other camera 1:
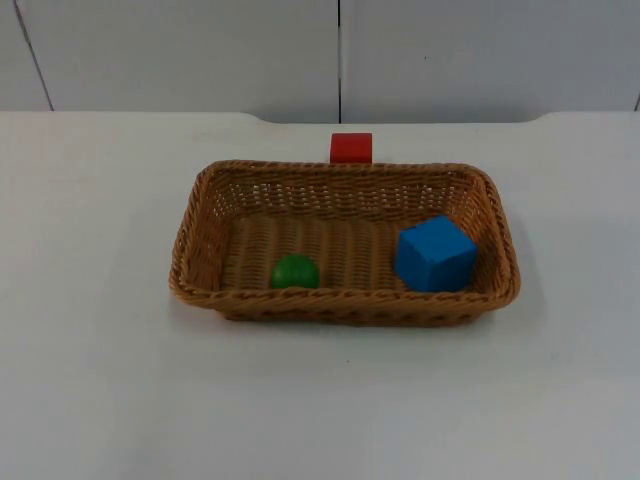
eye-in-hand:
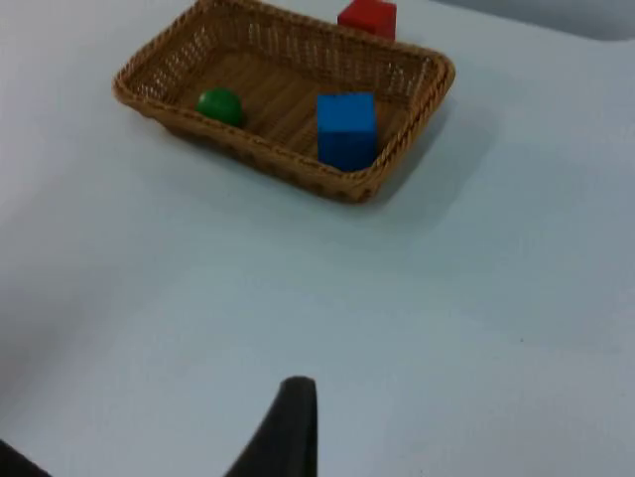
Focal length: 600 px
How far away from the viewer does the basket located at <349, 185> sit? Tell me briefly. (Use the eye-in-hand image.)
About 476mm from the camera.

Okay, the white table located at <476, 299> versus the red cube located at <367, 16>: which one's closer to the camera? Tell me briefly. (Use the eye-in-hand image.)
The white table, by the look of it.

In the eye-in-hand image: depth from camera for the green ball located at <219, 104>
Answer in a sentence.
That's 563mm.

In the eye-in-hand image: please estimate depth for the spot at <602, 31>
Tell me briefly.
Around 724mm.

